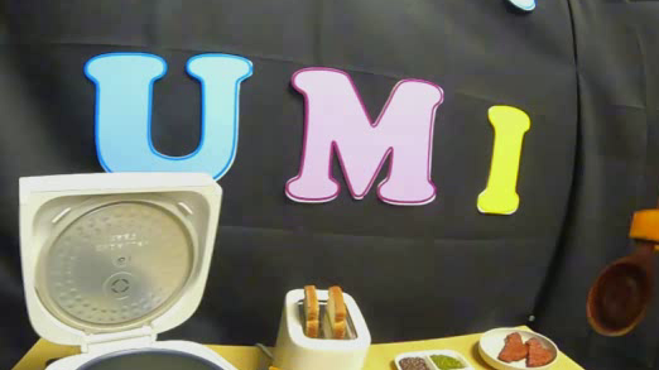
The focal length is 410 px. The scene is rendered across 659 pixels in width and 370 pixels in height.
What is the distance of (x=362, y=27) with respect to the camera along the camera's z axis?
83.1cm

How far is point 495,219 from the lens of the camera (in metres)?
1.00

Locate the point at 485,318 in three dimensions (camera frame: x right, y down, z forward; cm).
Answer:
(48.1, 40.2, 104.2)

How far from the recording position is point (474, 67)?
0.92 metres

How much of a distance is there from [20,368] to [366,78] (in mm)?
945

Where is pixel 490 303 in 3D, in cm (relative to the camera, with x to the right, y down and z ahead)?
(48.5, 35.2, 103.9)

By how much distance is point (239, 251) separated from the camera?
802 mm

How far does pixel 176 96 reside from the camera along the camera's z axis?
2.380ft

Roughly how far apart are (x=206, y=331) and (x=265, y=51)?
688mm

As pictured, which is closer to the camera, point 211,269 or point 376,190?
point 211,269

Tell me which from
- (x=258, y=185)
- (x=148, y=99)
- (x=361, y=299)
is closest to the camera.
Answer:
(x=148, y=99)

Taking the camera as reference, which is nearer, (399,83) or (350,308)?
(350,308)

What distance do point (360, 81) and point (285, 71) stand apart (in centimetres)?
16.1

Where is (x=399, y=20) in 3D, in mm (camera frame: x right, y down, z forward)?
(191, -408, 850)

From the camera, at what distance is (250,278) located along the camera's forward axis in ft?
2.68

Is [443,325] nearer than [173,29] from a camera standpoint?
No

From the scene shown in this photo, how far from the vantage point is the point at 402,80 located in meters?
0.87

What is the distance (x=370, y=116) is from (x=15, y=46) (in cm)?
75.7

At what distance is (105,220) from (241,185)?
1.369 ft

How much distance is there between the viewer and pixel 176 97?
726 millimetres

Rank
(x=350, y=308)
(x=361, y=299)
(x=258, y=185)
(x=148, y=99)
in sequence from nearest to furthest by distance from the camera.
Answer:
(x=350, y=308)
(x=148, y=99)
(x=258, y=185)
(x=361, y=299)

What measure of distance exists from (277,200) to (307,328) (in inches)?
12.91

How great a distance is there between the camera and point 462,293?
0.99 m
